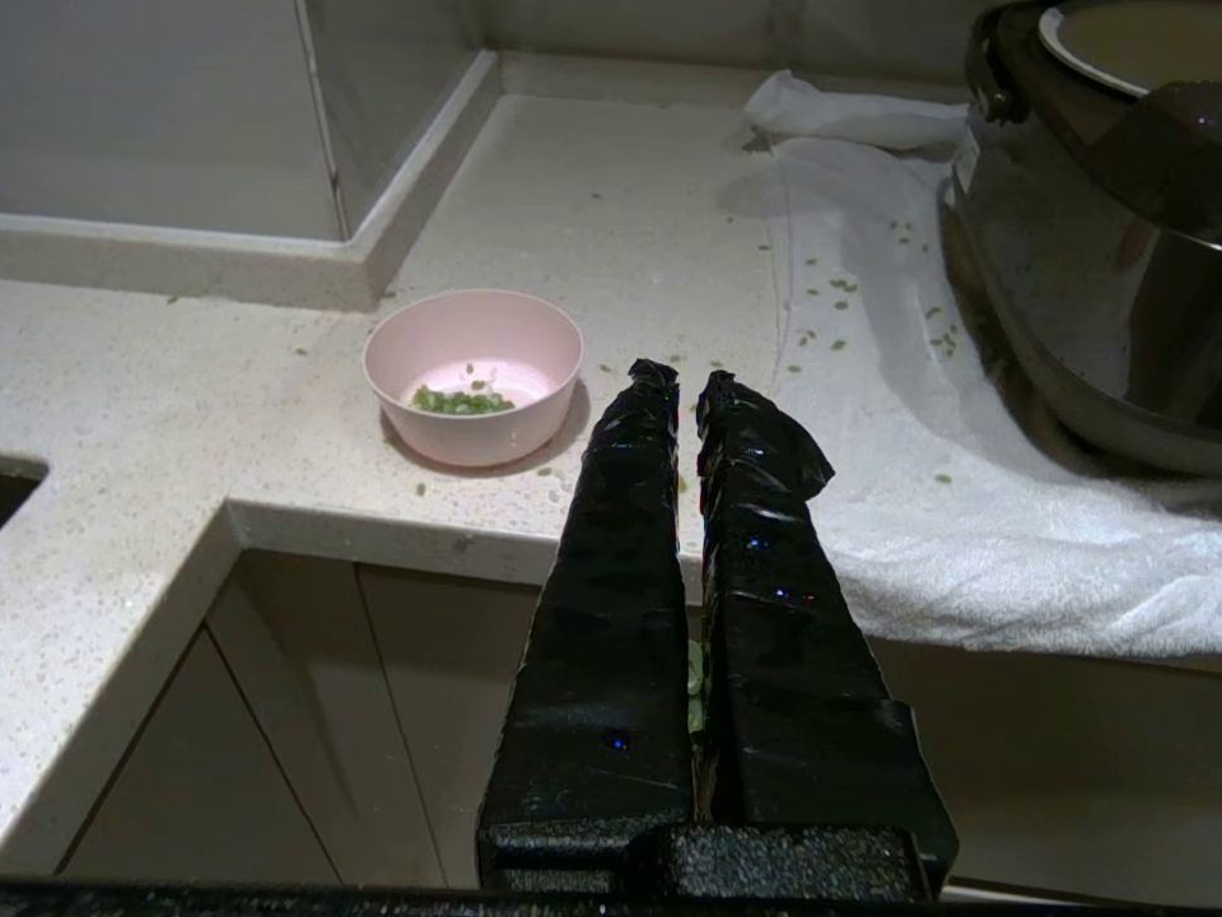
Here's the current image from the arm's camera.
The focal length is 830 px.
Q1. Could a parallel gripper set to 25 centimetres close around the pale pink bowl?
A1. Yes.

Q2. Report the depth value at the pale pink bowl. [centimeters]
A2. 50.5 centimetres.

